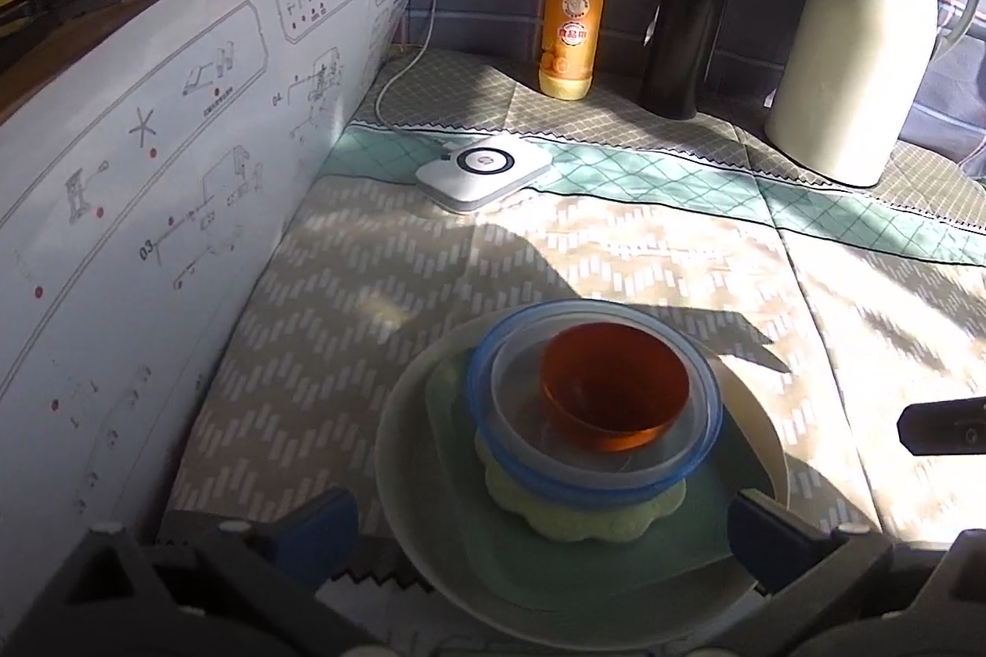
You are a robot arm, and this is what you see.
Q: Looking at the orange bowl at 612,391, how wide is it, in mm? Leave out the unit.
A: 65
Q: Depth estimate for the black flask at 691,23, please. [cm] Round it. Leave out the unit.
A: 50
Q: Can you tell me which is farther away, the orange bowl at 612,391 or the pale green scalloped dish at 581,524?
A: orange bowl
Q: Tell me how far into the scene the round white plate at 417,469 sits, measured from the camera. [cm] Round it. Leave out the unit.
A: 24
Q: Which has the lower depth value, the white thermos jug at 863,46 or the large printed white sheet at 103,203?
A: large printed white sheet
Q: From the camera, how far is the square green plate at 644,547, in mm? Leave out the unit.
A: 235
